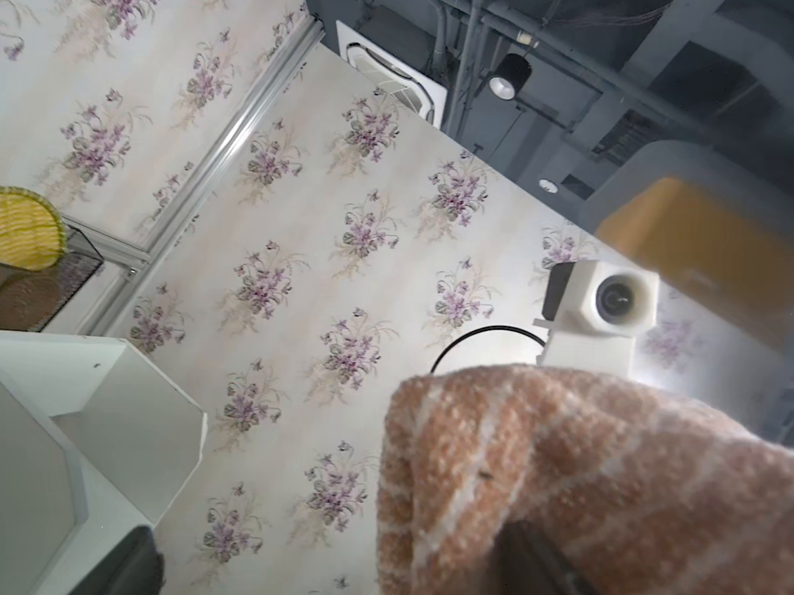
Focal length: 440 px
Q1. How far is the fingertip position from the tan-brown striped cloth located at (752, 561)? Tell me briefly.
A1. It measures 3.0 in.

